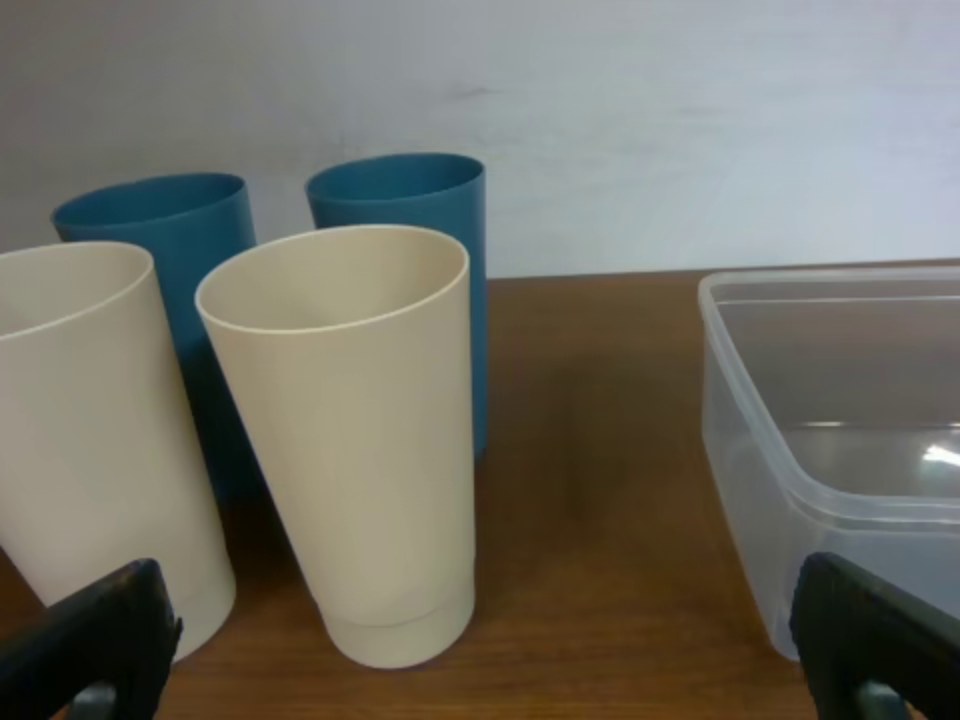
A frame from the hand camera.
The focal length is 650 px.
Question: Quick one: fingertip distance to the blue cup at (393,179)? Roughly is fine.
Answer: about 0.29 m

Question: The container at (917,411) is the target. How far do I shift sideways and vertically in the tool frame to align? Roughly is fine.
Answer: 0.25 m to the right, 0.12 m down

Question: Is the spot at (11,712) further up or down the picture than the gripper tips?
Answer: down

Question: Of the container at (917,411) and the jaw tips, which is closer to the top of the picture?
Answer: the container at (917,411)

